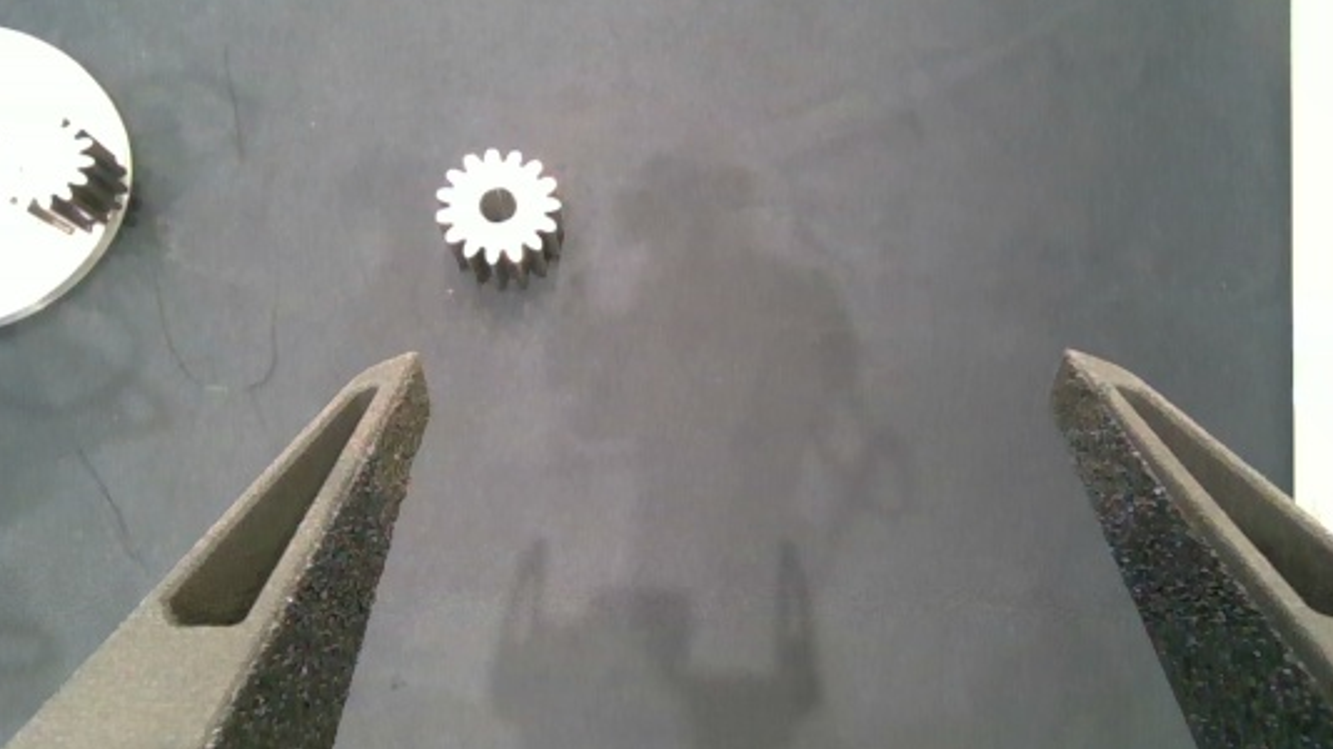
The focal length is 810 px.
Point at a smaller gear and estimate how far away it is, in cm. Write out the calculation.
Location: (51, 168)
Opposite edges: (35, 215), (75, 129)
Span in pixels = sqrt((75 - 35)^2 + (215 - 129)^2) = 95 px
Physical span ≈ 3.8 cm
Distance from the camera = focal length * physical span / span in pixels = 810 * 3.8 / 95 = 32.4 cm
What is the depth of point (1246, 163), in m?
0.40
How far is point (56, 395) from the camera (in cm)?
33.5
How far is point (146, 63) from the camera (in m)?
0.36
